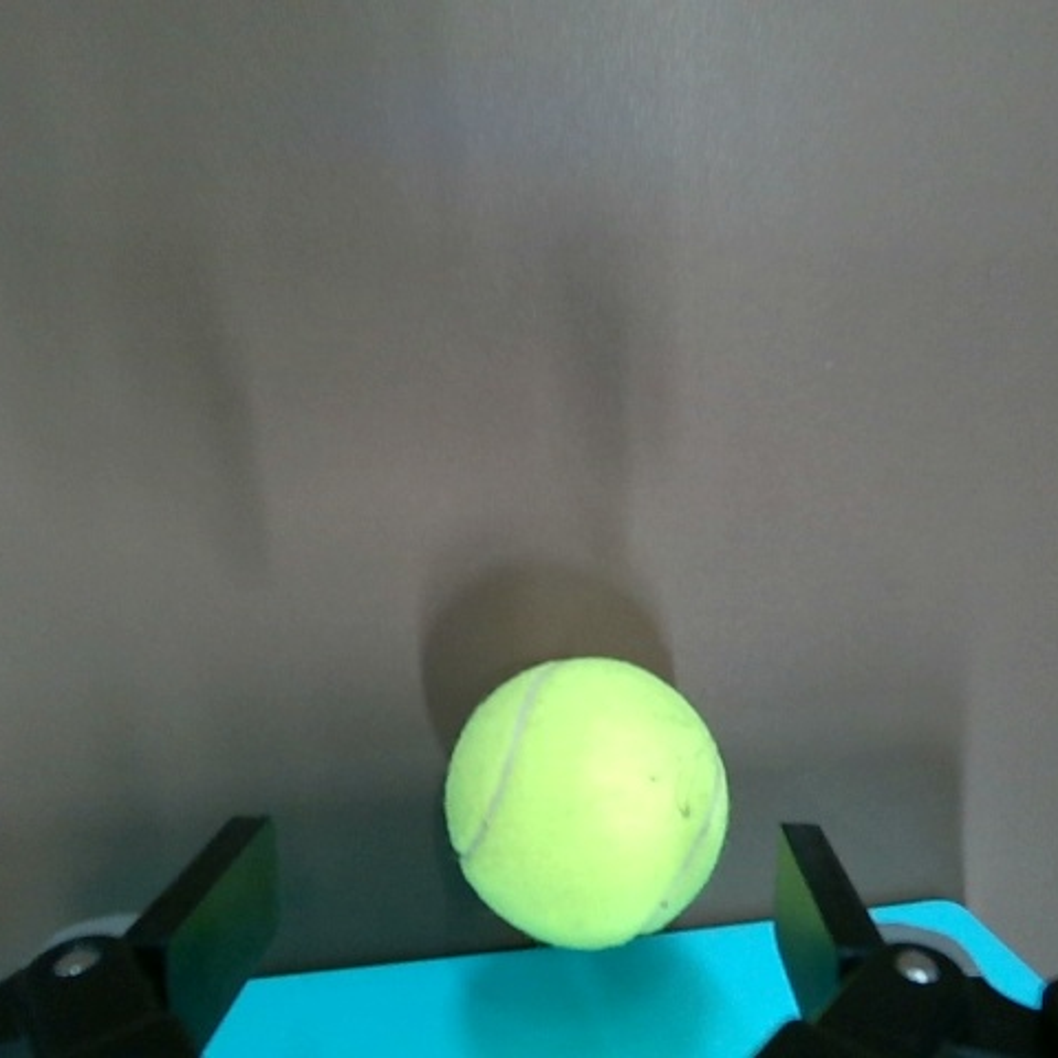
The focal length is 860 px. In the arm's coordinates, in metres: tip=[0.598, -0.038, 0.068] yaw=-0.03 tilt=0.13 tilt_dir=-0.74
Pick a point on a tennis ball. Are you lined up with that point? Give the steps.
Tennis ball: pixel (587, 803)
Spot straight below the gripper: (529, 793)
Gap right in the image ~ 0.012 m
Gap up in the image ~ -0.001 m
Image right, in the arm's axes = (cos(yaw), sin(yaw)) = (cos(-0.03), sin(-0.03)) = (1.000, -0.030)
Image up, in the arm's axes = (-sin(yaw), cos(yaw)) = (0.030, 1.000)
Move = gap right * image right + gap up * image up = 0.012 * (1.000, -0.030) + (-0.001) * (0.030, 1.000) = (0.012, -0.001) m
Goal = tip + move = (0.598, -0.038) + (0.012, -0.001) = (0.610, -0.039) m
Distance to move = sqrt(0.012**2 + (-0.001)**2) = 0.012 m
Lined up (within 0.02 m)? 0.012 < 0.02, so yes
